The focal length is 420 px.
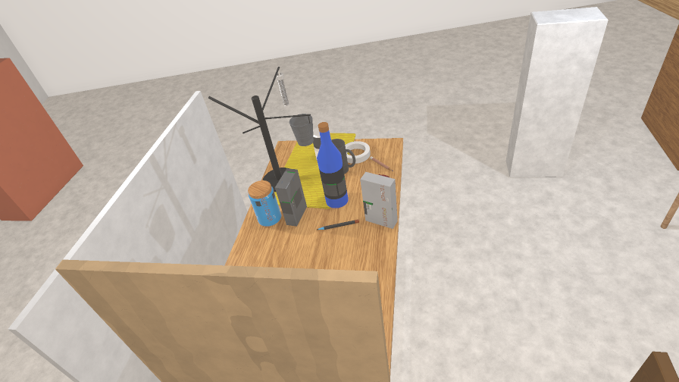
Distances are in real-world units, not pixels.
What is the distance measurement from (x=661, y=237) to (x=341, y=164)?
6.187 feet

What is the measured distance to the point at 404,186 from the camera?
2690mm

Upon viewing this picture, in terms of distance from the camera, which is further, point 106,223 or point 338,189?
point 338,189

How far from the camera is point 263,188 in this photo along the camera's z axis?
128.9cm

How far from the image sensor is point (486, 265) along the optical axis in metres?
2.158

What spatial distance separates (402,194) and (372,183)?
4.862 ft

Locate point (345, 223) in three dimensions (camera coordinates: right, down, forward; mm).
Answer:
(20, 103, 1309)

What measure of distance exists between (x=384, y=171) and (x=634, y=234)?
1.574 meters

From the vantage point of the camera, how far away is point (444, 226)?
7.861ft

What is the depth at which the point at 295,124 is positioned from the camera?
52.69 inches

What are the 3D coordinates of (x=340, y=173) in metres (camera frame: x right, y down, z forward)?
(0.004, -0.053, 1.298)

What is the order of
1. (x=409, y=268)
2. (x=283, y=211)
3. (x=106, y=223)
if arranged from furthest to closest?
(x=409, y=268), (x=283, y=211), (x=106, y=223)

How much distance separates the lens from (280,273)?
24.50 inches

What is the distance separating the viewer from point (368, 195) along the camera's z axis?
123.2 cm

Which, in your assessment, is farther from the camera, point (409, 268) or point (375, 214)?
point (409, 268)

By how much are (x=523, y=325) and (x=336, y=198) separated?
1.162 meters

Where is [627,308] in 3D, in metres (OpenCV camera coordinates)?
(1.302, 0.530, 1.889)

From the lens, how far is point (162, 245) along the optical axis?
139.1cm

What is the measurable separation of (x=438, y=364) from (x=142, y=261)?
4.198 feet

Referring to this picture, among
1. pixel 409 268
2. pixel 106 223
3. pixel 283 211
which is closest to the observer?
pixel 106 223

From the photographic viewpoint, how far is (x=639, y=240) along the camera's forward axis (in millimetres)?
2148

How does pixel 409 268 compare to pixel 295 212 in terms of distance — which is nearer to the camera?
pixel 295 212

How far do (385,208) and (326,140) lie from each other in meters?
0.264
